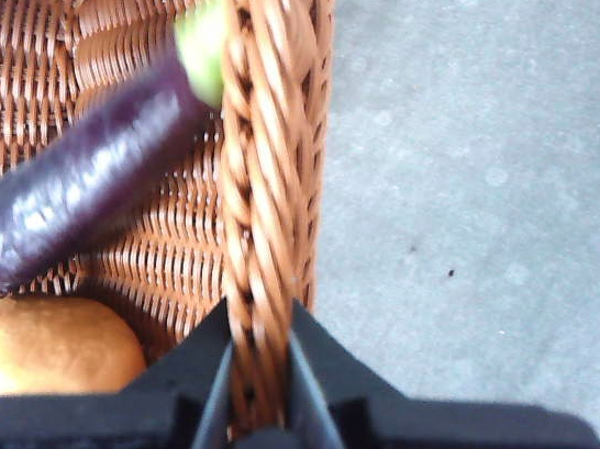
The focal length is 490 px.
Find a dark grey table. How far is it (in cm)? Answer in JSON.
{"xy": [455, 164], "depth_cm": 28.9}
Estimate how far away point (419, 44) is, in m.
0.31
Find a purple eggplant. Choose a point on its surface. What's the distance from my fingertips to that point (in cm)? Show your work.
Where the fingertips would meet: at (264, 301), depth ≈ 13.4 cm
Purple eggplant: at (70, 202), depth ≈ 16.7 cm
Forward = object depth - fingertip depth = 16.7 - 13.4 = 3.3 cm
Right of the fingertips ≈ -6.5 cm
Down from the fingertips ≈ -2.7 cm
Distance = √(forward² + right² + down²) = √(3.3² + (-6.5)² + (-2.7)²) = 7.8 cm
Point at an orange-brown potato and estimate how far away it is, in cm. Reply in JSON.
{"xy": [47, 349], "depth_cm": 17.5}
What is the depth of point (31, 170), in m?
0.18
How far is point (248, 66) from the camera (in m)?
0.10
